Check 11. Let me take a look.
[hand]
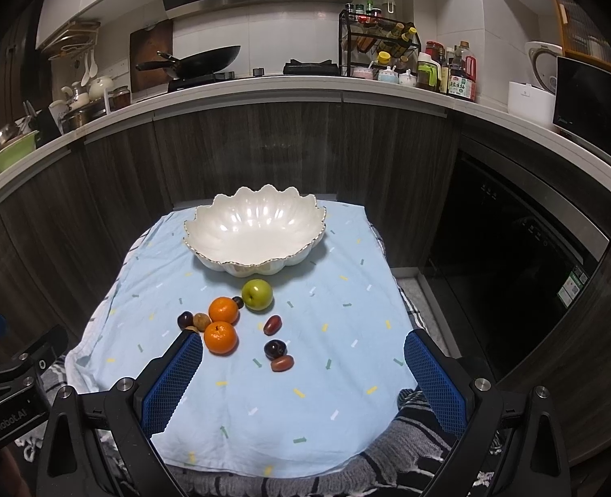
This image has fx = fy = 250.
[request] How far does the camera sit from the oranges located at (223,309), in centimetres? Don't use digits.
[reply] Thirty-four centimetres
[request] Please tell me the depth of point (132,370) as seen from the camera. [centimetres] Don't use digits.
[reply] Twenty-seven centimetres
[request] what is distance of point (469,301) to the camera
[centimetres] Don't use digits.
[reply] Sixty-nine centimetres
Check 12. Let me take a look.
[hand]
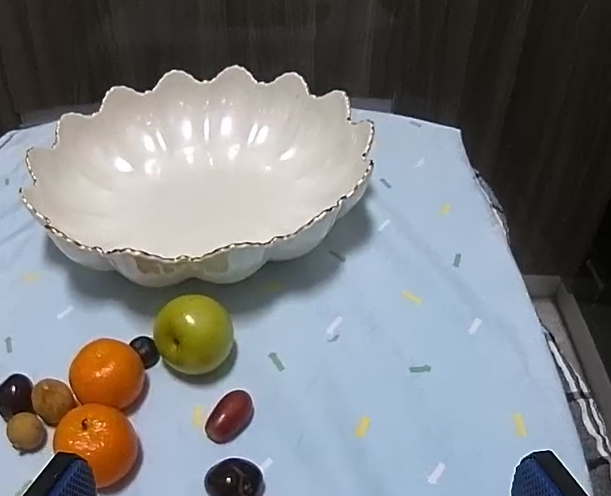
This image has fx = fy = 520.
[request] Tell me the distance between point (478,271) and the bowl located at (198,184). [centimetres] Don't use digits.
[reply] Twenty-five centimetres
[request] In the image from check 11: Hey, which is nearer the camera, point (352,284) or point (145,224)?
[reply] Point (352,284)
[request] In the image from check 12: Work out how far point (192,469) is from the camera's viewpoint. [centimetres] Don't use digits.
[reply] Twenty-six centimetres
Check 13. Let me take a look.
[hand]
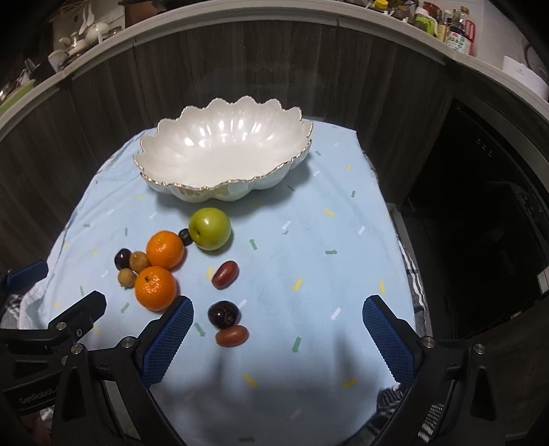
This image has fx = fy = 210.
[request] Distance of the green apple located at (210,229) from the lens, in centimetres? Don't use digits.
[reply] Twenty-one centimetres
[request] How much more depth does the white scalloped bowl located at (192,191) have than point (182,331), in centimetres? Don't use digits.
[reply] Thirteen centimetres
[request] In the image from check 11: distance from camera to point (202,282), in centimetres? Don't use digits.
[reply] Forty-three centimetres
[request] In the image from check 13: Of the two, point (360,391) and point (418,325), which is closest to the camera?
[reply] Point (360,391)
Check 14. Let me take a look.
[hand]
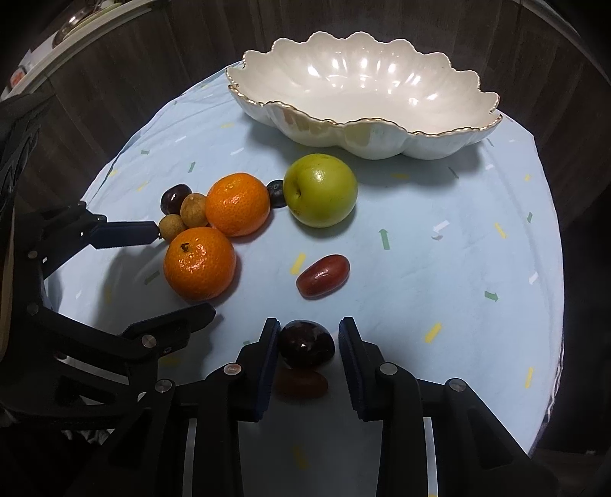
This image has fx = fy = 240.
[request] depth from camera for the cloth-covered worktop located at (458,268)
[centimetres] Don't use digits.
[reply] Fourteen centimetres
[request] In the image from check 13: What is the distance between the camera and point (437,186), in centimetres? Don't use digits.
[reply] Fifty-five centimetres
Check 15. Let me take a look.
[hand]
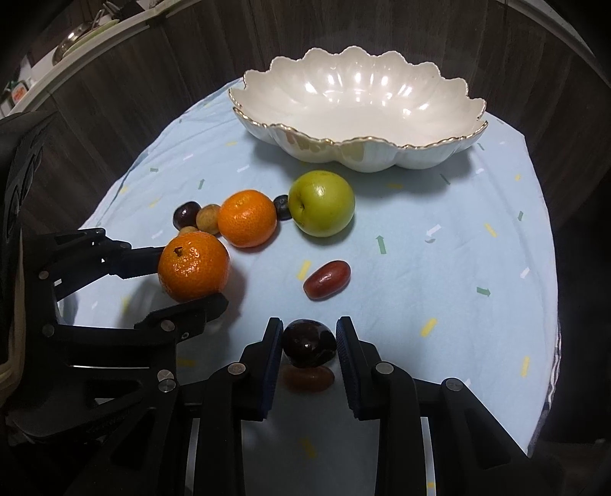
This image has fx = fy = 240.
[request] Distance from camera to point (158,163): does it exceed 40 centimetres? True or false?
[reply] False
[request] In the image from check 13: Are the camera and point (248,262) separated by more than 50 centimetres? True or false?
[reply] False
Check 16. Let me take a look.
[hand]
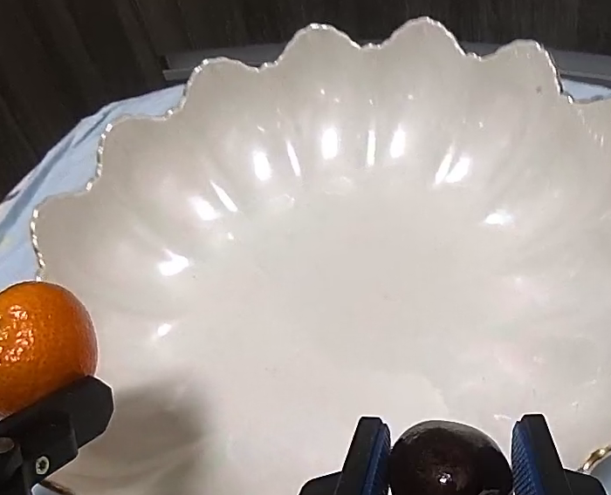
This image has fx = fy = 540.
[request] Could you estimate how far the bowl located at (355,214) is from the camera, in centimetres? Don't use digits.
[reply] Twenty-eight centimetres
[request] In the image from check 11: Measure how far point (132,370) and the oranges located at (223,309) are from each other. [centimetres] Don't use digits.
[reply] Eighteen centimetres
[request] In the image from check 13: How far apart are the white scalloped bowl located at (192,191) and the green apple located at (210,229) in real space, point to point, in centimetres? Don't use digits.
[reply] Five centimetres
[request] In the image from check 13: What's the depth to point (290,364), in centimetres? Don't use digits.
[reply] Seventeen centimetres
